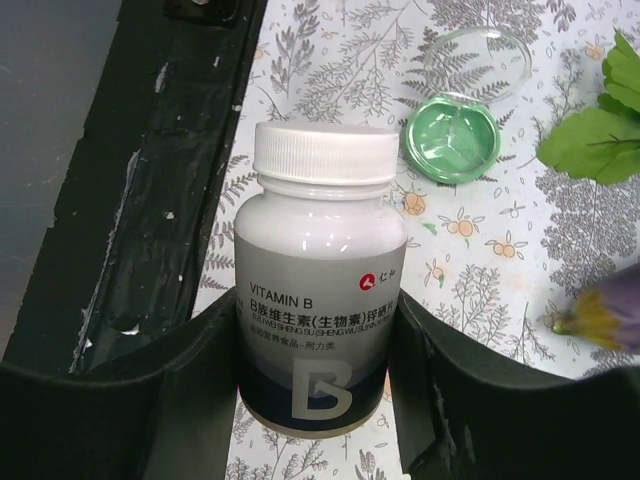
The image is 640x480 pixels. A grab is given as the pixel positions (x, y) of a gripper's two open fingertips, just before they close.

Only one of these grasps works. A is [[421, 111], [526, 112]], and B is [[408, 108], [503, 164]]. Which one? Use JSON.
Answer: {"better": "B", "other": "finger_hits_object"}

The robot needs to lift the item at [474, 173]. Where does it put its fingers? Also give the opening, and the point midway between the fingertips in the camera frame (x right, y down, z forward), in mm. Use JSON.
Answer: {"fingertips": [[399, 120], [498, 171]], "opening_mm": 90, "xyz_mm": [104, -81, 320]}

